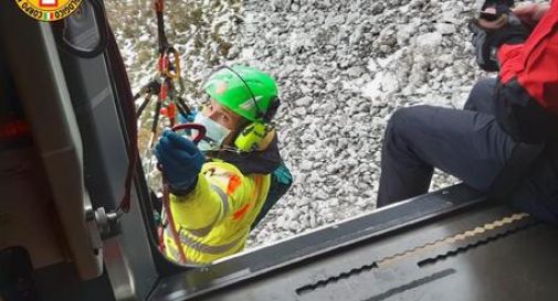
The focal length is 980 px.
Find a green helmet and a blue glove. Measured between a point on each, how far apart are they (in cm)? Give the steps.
Green helmet: at (243, 90), depth ≈ 363.9 cm
Blue glove: at (179, 161), depth ≈ 294.9 cm
Gap across the image ≈ 30.5 cm
Depth gap = 363.9 − 294.9 = 69.0 cm
Total distance = √(gap across the image² + depth gap²) = √(30.5² + 69.0²) = 75.4 cm
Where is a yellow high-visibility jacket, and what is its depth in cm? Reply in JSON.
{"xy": [216, 213], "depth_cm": 322.7}
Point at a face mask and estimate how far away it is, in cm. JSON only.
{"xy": [211, 133], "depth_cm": 361.9}
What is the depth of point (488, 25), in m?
3.135
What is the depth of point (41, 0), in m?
2.073
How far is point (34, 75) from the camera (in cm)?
202.1
